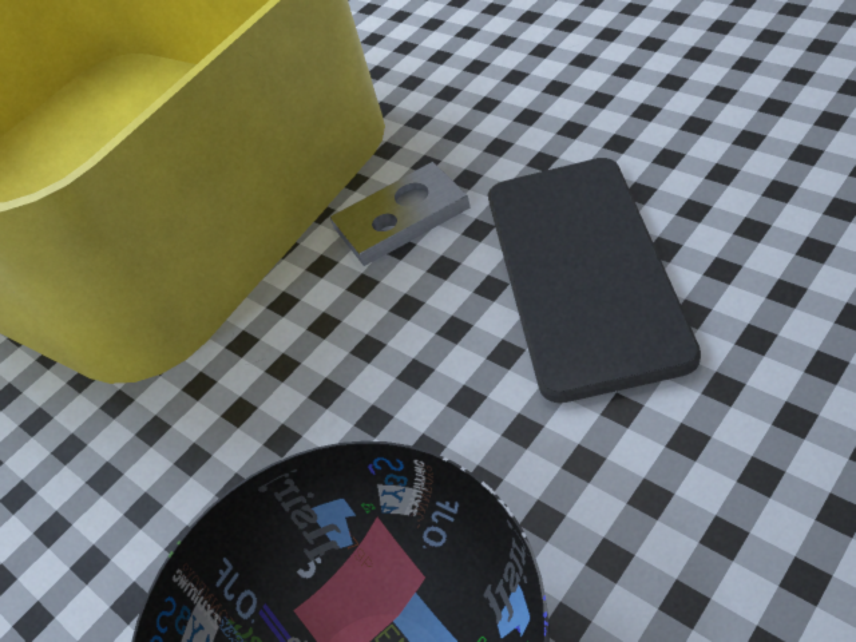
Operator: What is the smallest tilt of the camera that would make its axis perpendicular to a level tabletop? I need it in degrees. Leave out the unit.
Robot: 42
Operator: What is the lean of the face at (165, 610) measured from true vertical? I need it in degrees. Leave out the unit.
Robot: 10
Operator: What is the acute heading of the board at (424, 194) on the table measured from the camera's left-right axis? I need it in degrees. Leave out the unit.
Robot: 29
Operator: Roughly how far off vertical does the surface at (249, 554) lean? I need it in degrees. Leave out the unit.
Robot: 31
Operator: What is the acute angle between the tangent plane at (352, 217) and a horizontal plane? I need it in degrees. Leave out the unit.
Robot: 0
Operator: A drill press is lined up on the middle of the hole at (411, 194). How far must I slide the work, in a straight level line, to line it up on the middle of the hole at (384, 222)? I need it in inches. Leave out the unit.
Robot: 1
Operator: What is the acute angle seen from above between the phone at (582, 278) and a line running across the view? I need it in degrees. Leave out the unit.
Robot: 83
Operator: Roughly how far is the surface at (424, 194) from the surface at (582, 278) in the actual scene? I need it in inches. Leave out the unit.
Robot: 5
